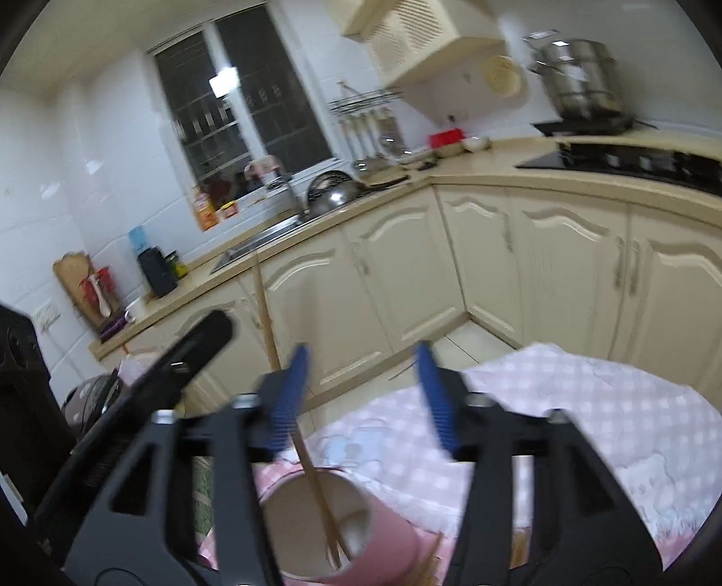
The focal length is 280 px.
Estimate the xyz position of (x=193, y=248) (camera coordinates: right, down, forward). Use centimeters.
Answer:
(-95.7, -16.4, 135.7)

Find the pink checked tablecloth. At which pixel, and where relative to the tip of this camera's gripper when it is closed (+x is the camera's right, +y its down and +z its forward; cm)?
(586,405), offset (21.4, 8.7, 5.3)

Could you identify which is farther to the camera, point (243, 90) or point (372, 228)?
point (243, 90)

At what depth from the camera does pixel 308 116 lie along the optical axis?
144.1cm

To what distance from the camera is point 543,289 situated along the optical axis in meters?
0.77

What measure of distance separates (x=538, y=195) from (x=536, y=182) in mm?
41

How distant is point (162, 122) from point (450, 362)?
2031mm

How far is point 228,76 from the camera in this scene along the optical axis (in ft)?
3.92

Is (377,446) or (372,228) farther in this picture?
(372,228)

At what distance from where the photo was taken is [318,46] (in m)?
1.23

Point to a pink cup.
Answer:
(361, 550)

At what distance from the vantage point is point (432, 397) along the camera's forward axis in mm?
87

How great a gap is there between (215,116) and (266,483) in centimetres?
173.1

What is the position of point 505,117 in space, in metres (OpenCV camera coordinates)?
(0.728, -0.820, 1.122)

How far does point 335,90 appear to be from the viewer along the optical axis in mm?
1358

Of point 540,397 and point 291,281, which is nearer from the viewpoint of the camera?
point 540,397

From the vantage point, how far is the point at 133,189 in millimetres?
1108

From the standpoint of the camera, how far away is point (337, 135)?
147.7 cm

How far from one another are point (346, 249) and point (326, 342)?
40.7 cm
